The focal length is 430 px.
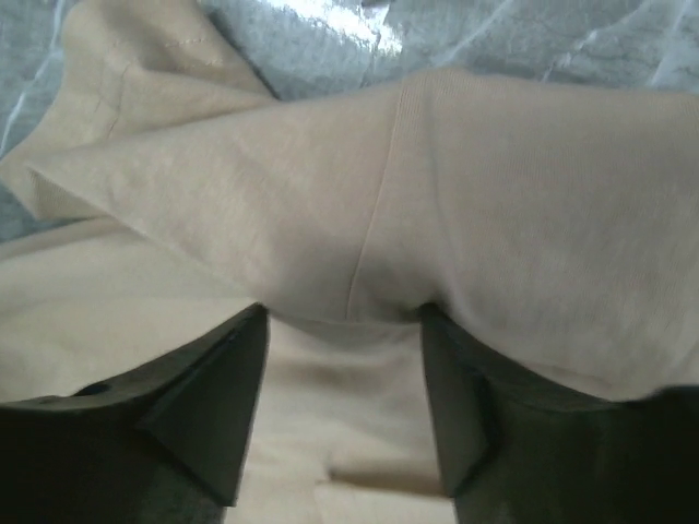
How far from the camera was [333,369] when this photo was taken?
0.188 m

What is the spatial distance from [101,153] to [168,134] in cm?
2.0

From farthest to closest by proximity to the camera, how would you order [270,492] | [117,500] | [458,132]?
[270,492] → [458,132] → [117,500]

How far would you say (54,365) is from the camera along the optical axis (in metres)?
0.186

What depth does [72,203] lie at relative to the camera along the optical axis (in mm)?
159

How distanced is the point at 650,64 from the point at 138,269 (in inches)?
6.72

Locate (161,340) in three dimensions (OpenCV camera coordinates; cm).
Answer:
(-8.2, 3.3, 17.7)

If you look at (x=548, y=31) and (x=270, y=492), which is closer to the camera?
(x=548, y=31)

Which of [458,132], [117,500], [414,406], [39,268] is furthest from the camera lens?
[414,406]

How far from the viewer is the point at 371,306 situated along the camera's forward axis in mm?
128

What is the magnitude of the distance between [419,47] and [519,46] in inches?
1.21

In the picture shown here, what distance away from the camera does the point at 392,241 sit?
0.120m

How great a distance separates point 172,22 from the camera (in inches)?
5.29

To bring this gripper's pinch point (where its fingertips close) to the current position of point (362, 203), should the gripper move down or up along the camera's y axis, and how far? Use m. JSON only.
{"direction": "up", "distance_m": 0.034}

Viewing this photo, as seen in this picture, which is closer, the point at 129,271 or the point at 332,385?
the point at 129,271

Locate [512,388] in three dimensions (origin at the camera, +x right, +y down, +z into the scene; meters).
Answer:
(0.028, 0.023, 0.077)

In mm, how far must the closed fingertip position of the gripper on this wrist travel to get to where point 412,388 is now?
59

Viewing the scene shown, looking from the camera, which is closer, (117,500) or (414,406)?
(117,500)

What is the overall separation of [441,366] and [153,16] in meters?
0.136

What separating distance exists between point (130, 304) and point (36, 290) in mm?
33

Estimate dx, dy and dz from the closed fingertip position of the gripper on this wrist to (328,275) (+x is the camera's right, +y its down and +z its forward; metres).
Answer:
(-0.003, -0.014, -0.026)

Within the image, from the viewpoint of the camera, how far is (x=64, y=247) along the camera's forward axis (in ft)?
0.464

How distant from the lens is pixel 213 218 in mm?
122

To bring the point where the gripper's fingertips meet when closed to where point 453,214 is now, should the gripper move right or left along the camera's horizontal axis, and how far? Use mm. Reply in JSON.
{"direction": "right", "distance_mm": 32}

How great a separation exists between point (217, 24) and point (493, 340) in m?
0.140

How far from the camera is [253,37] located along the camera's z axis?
0.145 meters

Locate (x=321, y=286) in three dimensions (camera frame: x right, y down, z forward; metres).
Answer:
(-0.011, 0.008, 0.124)
